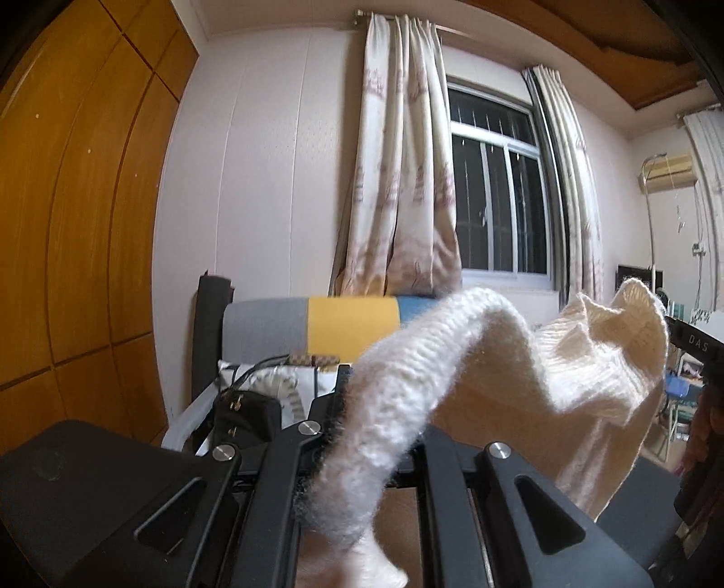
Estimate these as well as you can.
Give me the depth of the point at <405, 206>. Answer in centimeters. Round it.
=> Roughly 120 centimeters.
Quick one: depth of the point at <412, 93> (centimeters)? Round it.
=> The camera is 116 centimeters from the point at <412, 93>.
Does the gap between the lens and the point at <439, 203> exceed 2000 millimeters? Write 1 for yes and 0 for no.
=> 0
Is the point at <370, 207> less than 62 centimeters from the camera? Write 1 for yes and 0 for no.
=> 0
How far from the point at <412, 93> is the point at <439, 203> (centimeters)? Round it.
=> ~69 centimeters
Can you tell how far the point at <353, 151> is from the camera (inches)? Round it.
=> I'd say 52 inches.
